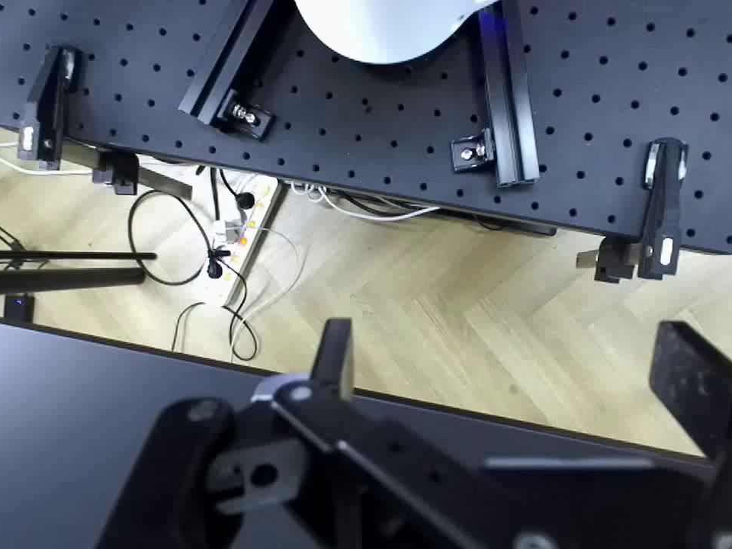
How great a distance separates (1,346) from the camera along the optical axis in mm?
525

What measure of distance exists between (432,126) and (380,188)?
6.6cm

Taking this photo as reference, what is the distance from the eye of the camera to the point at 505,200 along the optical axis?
44.9cm

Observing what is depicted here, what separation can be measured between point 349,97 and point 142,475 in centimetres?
41.7

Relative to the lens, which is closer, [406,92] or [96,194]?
[406,92]

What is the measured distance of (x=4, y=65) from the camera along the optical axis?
20.54 inches

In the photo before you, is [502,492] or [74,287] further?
[74,287]

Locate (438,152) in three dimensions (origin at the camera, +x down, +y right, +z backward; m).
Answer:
(-0.101, 0.060, -0.458)

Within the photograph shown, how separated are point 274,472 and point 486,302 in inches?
46.51

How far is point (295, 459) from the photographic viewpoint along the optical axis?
113 mm

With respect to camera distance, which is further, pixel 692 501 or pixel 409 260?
pixel 409 260

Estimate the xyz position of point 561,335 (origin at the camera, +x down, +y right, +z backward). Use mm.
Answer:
(136, 437, -1224)

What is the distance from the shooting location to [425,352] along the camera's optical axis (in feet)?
4.234

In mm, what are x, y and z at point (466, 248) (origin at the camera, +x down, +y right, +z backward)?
(-58, 230, -1269)

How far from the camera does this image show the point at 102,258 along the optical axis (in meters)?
1.395

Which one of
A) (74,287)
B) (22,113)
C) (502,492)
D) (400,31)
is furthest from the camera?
(74,287)

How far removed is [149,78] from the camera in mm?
499

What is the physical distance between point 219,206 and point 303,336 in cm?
38.1

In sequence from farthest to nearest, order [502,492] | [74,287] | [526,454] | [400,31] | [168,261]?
[168,261], [74,287], [526,454], [400,31], [502,492]

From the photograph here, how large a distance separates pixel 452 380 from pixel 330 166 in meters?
0.901

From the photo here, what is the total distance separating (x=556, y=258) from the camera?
122.5cm

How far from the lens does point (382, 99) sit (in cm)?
46.5

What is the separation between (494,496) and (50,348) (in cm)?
53.2
